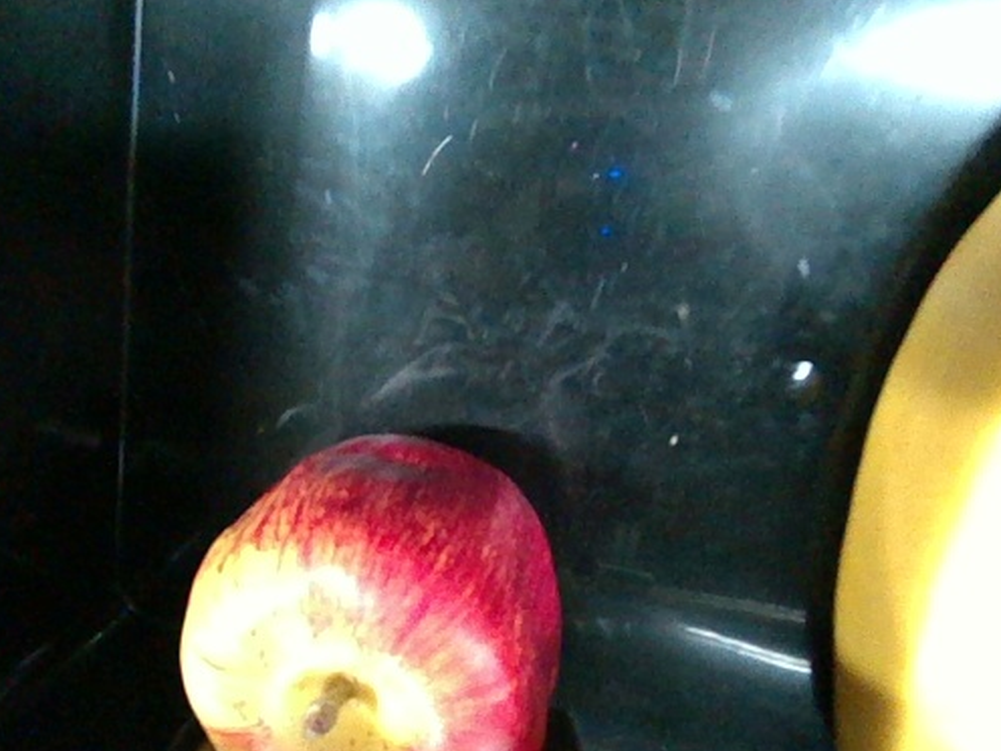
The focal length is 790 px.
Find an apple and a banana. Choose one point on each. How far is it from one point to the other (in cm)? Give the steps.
Apple: at (370, 647), depth ≈ 12.2 cm
Banana: at (953, 598), depth ≈ 12.5 cm
Offset in the image plane ≈ 9.4 cm
Depth offset = 12.5 − 12.2 = 0.3 cm
Distance = √(offset in the image plane² + depth offset²) = √(9.4² + 0.3²) = 9.4 cm
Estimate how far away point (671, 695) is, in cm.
19.0
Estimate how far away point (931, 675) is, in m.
0.131
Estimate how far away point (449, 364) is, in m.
0.172
